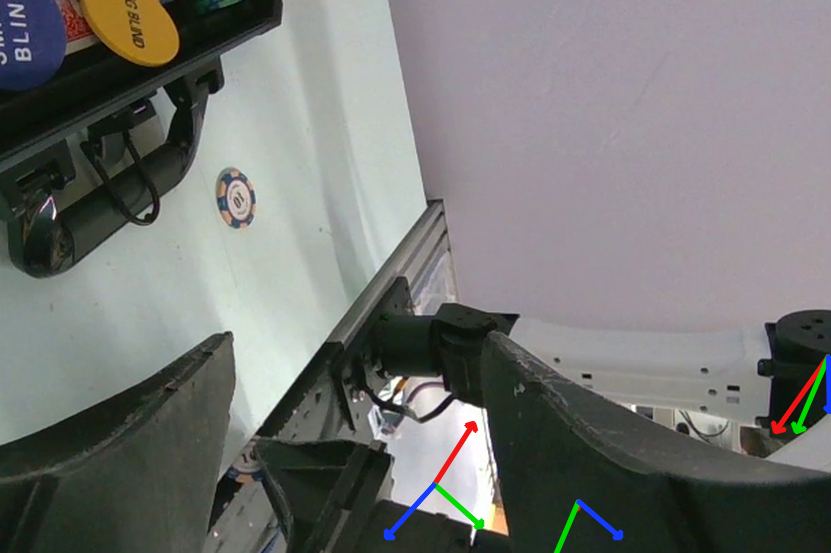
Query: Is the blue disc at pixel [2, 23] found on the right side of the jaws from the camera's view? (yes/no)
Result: No
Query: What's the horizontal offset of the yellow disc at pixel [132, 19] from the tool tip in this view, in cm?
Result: 10.7 cm to the left
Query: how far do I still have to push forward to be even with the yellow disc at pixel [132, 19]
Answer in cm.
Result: 18.5 cm
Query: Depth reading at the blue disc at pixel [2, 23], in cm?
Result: 21.8 cm
